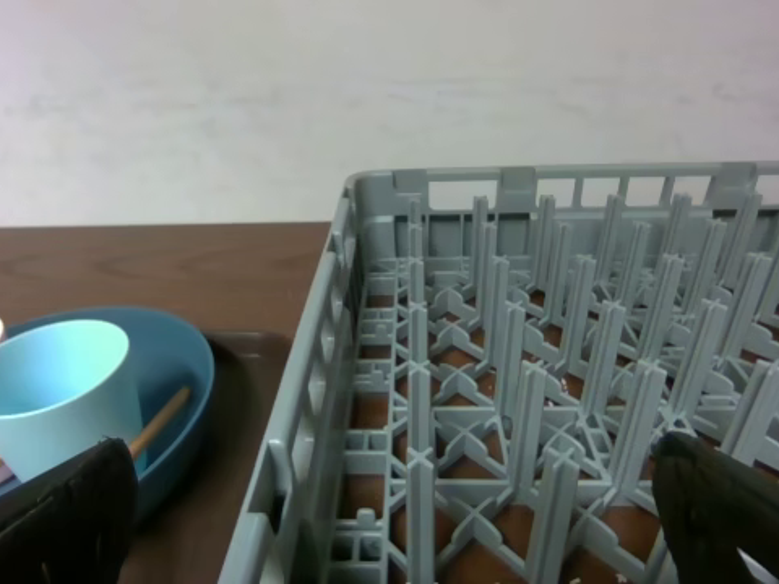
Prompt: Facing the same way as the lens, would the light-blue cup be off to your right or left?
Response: Left

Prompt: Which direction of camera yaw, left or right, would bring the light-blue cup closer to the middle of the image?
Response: Left

